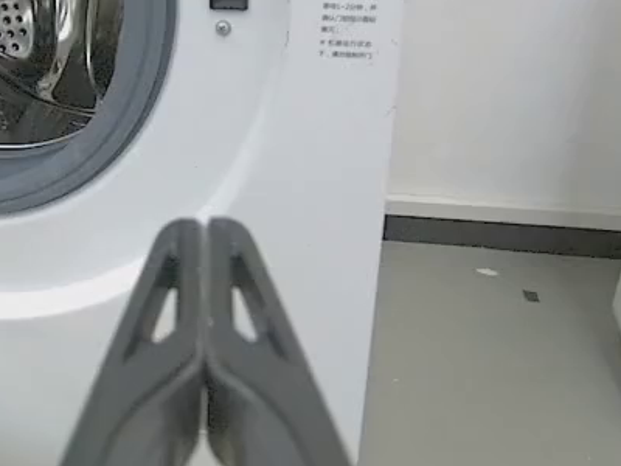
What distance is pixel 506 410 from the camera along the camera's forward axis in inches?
33.25

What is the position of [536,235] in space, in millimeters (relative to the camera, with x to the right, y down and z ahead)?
(297, 2, 1077)

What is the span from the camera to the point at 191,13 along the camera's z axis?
0.442 m

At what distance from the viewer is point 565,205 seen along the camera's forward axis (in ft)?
3.449

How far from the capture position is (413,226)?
109.0cm

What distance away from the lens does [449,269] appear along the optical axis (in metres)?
1.063

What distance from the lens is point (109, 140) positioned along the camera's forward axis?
487mm

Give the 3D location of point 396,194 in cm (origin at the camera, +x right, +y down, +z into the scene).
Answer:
(11.5, -5.3, 106.9)

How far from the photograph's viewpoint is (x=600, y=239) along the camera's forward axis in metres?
1.072

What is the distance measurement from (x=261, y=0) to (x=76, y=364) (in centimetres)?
31.0

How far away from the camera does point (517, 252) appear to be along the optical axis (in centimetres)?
110.2

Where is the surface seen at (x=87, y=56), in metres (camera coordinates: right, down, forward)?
(-0.256, -0.205, 0.852)

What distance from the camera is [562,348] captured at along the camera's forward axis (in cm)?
93.3
